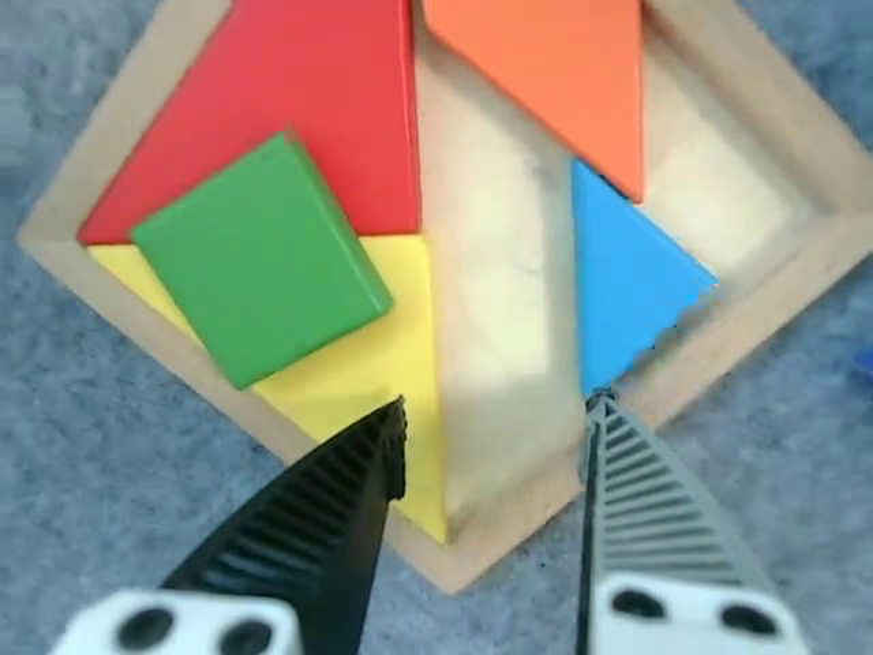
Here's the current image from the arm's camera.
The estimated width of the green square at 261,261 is 35 mm.
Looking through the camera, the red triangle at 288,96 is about 107 mm away.
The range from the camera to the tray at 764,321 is 113 mm.
